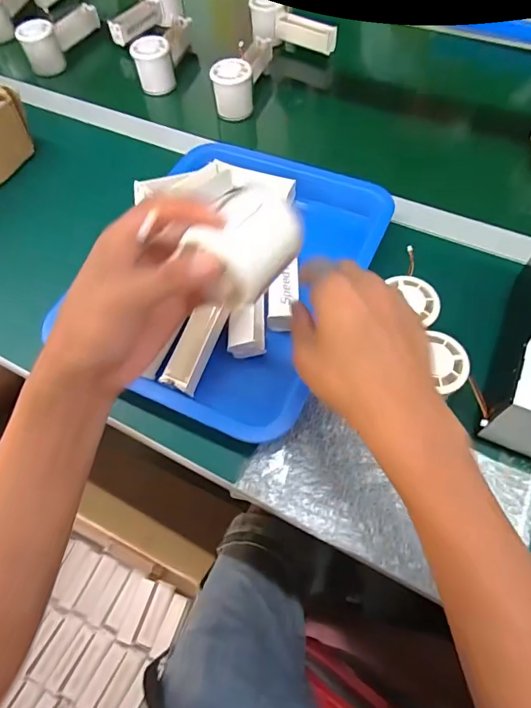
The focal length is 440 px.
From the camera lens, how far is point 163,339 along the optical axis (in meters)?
0.31

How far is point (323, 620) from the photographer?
0.93 meters

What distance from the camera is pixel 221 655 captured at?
466 millimetres

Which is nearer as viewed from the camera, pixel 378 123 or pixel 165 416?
pixel 165 416

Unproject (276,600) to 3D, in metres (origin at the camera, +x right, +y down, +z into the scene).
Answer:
(0.013, 0.309, 0.550)

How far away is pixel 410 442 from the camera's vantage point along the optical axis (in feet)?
0.79

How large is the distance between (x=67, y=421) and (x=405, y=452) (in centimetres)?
20.9

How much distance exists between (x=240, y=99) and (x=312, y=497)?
1.848ft

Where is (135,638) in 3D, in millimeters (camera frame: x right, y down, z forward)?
(-229, 499, 771)

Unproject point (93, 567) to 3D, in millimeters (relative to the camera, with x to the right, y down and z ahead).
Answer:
(-334, 417, 855)

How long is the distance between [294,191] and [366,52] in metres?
1.11

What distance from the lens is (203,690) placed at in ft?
1.47

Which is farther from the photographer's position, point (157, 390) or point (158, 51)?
point (158, 51)

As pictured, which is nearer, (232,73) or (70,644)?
(232,73)

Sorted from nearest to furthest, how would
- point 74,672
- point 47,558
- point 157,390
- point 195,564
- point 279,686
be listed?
point 47,558, point 157,390, point 279,686, point 195,564, point 74,672

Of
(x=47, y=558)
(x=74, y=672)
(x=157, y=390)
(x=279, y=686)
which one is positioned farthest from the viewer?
(x=74, y=672)

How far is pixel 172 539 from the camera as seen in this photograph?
68.3cm

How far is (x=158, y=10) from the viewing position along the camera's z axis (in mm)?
782

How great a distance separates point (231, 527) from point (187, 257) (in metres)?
0.52

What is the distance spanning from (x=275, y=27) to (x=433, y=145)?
510mm

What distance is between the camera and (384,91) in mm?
1086

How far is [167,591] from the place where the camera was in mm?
800

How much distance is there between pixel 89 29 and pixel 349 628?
1264 mm
